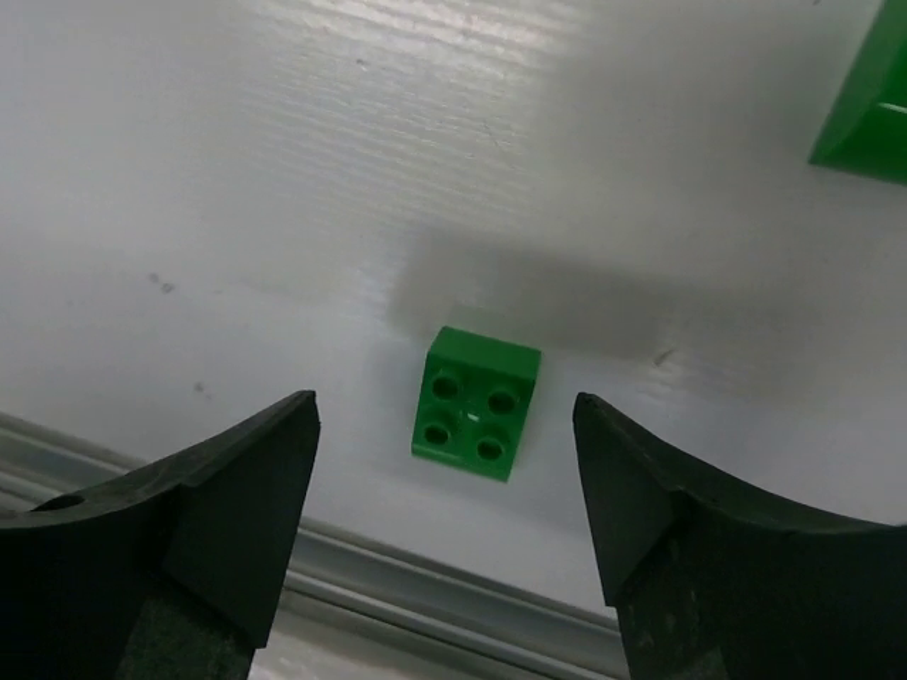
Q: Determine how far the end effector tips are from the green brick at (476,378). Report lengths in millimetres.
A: About 15 millimetres.
